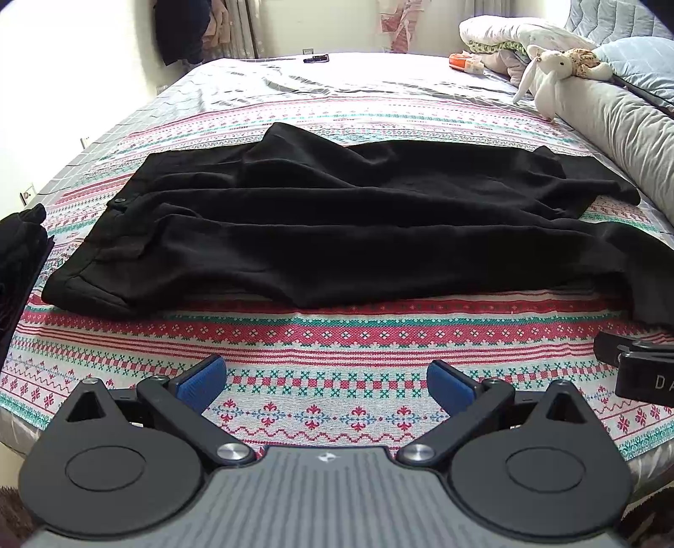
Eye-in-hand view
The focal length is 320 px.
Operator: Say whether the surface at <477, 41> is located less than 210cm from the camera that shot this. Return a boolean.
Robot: true
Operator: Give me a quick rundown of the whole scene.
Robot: A pair of black trousers is laid out across a bed with a patterned cover, with a two-jawed gripper in the foreground. Pillows, bedding and a white plush toy are at the far right, and a small dark object lies near the far edge. More dark fabric is at the left edge, and clothes hang in the background.
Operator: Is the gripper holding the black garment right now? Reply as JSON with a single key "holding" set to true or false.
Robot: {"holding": false}
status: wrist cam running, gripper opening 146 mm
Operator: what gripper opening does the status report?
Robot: 146 mm
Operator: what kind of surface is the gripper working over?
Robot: It's a bed covered with a patterned fabric in red, green and white bands.
